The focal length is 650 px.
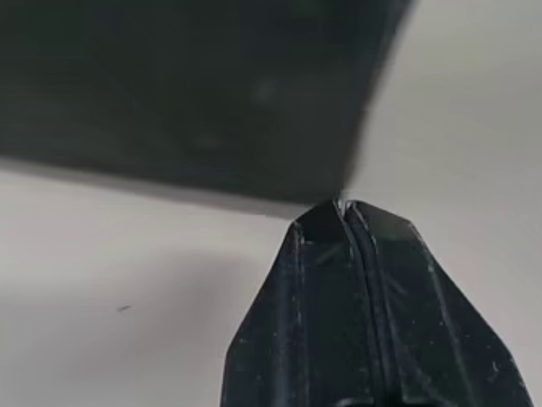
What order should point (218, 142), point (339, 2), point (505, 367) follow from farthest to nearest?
1. point (218, 142)
2. point (339, 2)
3. point (505, 367)

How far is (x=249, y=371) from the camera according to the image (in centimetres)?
6.5

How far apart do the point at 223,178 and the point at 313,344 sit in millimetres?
77

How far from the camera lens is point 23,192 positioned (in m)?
0.14

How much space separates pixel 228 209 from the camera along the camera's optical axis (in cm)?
14.1

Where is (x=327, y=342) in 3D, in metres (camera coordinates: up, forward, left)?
(-0.014, 0.065, -0.006)

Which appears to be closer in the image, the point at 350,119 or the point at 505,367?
the point at 505,367

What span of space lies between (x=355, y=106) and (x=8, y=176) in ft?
0.25

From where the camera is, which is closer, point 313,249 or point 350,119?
point 313,249

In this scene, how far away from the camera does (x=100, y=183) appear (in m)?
0.14

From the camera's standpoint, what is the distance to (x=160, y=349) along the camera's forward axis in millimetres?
124

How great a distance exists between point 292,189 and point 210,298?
0.094 feet

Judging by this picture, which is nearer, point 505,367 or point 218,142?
point 505,367

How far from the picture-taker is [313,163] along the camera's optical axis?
12.7 cm

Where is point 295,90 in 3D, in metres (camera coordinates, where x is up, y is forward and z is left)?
(0.020, 0.111, -0.004)

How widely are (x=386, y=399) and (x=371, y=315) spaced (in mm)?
10

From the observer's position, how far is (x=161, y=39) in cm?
10.5

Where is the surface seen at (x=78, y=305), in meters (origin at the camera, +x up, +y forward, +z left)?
(-0.020, 0.127, 0.037)

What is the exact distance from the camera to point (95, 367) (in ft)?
0.40

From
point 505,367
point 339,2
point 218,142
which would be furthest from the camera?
point 218,142

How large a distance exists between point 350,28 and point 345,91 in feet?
0.04

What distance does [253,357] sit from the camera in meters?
0.07

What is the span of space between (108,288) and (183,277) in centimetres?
1.5
